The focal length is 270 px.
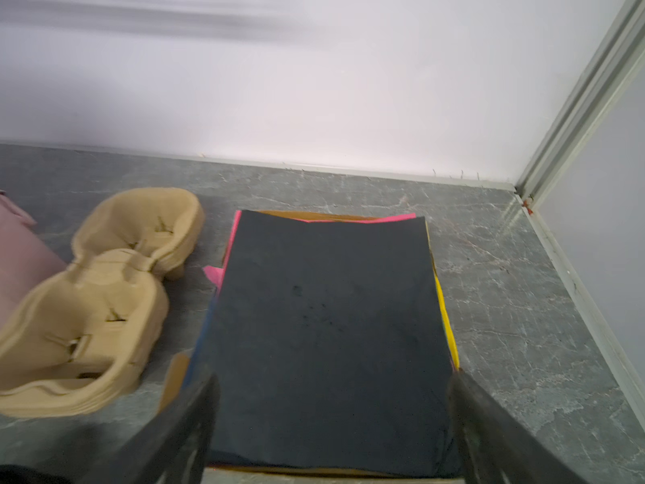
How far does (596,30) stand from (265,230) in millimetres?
451

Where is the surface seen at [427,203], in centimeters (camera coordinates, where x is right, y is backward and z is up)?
(16.1, -41.0, 5.5)

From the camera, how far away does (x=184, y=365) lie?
0.21 metres

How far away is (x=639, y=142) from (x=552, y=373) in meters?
0.27

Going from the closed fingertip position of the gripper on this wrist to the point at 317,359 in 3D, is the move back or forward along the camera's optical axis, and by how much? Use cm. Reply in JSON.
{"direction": "forward", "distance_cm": 11.5}

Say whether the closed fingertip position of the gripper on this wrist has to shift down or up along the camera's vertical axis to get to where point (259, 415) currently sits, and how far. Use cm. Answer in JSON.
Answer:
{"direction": "down", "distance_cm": 6.1}

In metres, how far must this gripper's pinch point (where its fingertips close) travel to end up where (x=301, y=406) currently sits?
0.11

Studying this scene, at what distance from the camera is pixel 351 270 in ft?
0.85

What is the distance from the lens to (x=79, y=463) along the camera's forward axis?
21.3 cm

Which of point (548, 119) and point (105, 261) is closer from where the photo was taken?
point (105, 261)

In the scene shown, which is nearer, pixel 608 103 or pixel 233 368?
pixel 233 368

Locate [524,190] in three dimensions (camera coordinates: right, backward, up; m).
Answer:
(0.348, -0.453, 0.083)

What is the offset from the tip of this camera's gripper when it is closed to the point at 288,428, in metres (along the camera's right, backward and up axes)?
(-0.025, -0.087, -0.066)

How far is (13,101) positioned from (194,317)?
0.51 metres

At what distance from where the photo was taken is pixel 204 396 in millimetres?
90

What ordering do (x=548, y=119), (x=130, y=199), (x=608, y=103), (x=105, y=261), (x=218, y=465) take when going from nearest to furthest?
(x=218, y=465) → (x=105, y=261) → (x=130, y=199) → (x=608, y=103) → (x=548, y=119)

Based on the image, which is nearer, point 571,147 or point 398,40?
point 398,40

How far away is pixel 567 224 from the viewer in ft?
1.24

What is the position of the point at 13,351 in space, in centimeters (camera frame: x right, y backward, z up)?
(-22.8, -20.9, -7.5)

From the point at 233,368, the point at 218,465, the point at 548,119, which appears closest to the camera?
the point at 218,465

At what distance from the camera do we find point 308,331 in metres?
0.23

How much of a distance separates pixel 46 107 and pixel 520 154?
0.79 m

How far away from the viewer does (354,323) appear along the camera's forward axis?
228 mm

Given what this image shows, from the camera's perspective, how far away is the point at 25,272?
0.25 m

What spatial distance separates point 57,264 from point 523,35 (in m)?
0.58

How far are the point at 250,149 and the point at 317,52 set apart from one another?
186mm

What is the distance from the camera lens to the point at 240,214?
295 mm
